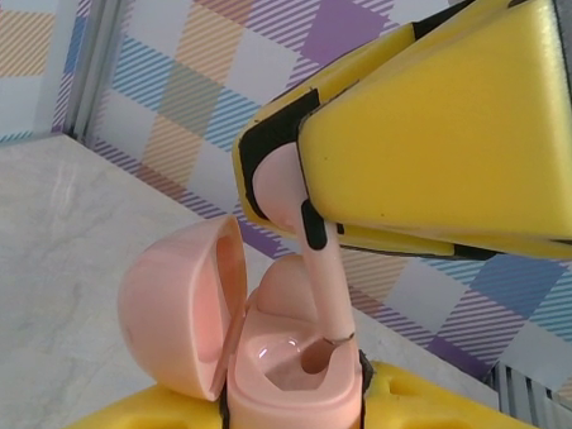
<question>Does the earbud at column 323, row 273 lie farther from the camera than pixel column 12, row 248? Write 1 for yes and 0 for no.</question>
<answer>0</answer>
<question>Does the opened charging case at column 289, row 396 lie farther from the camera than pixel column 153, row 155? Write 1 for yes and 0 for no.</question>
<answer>0</answer>
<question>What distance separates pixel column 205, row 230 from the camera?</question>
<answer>8.5 centimeters</answer>
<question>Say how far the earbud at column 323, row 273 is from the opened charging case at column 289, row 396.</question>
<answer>1.8 centimeters</answer>
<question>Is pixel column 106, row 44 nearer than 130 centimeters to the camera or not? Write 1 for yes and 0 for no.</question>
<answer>1</answer>
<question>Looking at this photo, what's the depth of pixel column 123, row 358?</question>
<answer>43.8 centimeters</answer>
